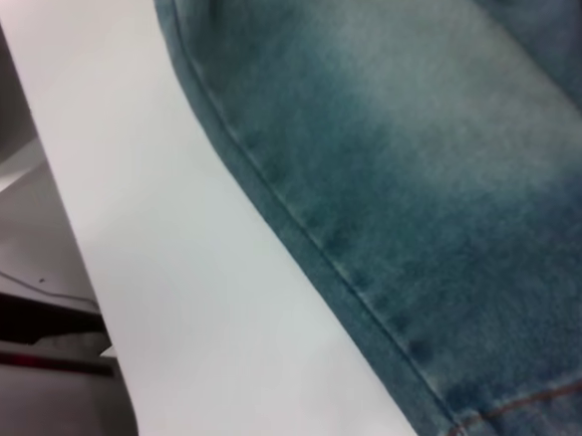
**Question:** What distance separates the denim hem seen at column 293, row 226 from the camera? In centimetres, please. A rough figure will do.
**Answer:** approx. 28 centimeters

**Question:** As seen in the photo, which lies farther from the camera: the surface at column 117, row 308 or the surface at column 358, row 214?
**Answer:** the surface at column 117, row 308

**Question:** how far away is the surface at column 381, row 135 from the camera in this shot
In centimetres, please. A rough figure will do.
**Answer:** approx. 26 centimeters

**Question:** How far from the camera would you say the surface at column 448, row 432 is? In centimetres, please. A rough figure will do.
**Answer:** approx. 23 centimeters

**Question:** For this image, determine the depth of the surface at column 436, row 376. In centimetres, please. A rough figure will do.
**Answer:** approx. 24 centimeters

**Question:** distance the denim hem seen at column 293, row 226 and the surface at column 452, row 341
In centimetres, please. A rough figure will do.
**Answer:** approx. 9 centimeters

